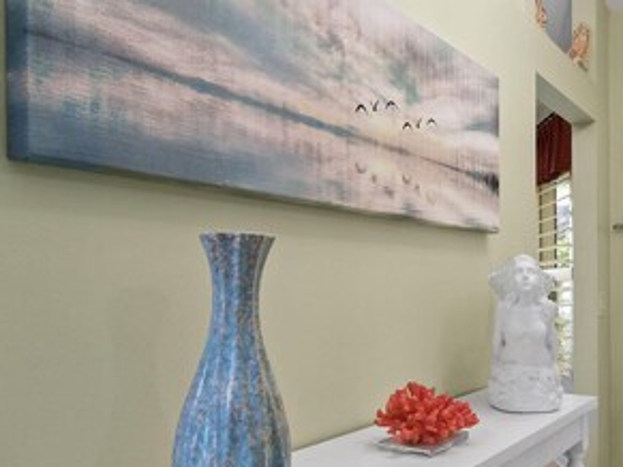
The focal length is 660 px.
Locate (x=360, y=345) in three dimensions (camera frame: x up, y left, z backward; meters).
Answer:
(-0.25, -0.11, -1.41)

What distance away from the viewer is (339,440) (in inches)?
50.2

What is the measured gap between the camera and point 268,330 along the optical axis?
3.87ft

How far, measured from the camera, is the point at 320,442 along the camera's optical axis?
126 cm

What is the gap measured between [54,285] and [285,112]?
0.51 meters

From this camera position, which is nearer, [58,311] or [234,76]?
[58,311]

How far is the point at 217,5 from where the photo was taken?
109 cm

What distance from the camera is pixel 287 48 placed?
121cm

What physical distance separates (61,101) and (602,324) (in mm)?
3107

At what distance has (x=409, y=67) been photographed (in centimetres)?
157

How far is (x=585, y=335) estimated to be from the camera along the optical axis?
3268 mm

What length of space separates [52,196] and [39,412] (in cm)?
28

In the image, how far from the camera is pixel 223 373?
2.63 ft

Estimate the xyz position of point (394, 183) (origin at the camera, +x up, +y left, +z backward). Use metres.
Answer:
(0.11, -0.19, -1.49)

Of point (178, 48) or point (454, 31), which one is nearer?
point (178, 48)

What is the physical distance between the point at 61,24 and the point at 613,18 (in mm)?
3429

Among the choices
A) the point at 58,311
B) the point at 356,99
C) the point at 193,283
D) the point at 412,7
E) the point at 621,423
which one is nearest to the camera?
the point at 58,311

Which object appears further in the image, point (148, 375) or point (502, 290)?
point (502, 290)

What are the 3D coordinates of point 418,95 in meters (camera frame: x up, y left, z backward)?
(0.32, -0.26, -1.60)

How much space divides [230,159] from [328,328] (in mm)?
423

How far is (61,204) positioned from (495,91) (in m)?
1.43

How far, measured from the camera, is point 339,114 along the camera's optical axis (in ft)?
4.35

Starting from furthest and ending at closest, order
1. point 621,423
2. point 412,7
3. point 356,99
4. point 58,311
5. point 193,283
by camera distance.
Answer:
point 621,423 → point 412,7 → point 356,99 → point 193,283 → point 58,311
